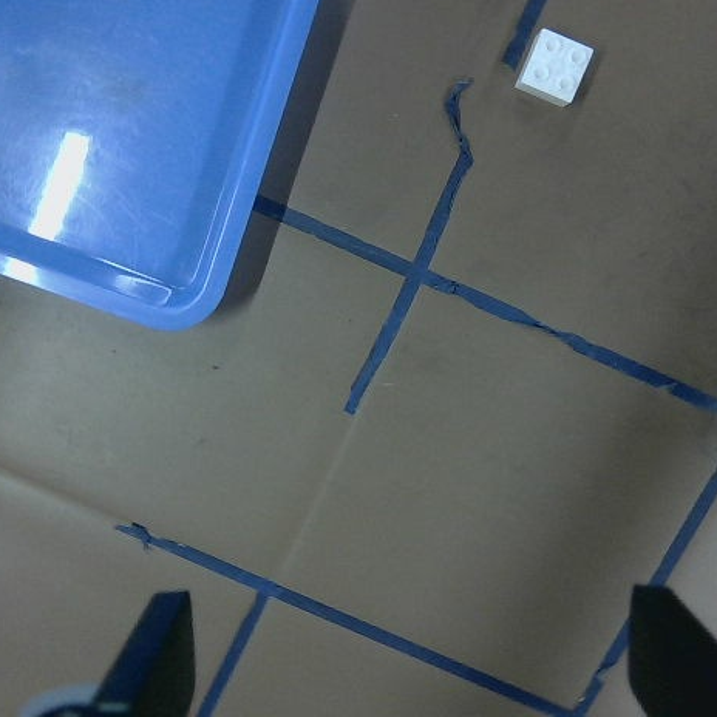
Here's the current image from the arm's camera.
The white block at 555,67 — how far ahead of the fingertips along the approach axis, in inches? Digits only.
10.7

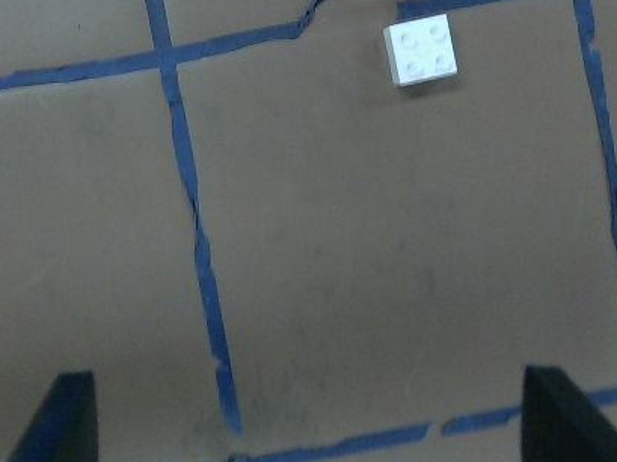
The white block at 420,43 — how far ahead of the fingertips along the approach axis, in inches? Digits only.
9.0

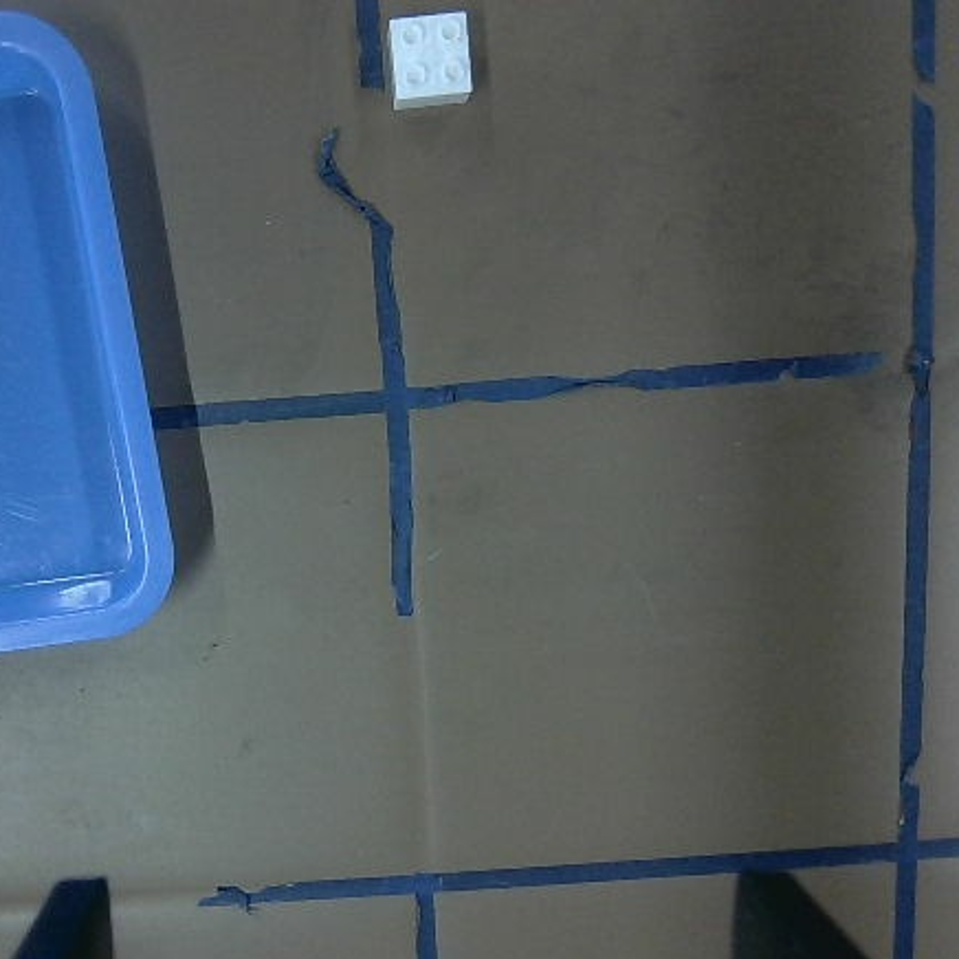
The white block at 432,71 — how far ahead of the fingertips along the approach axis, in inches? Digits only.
11.3

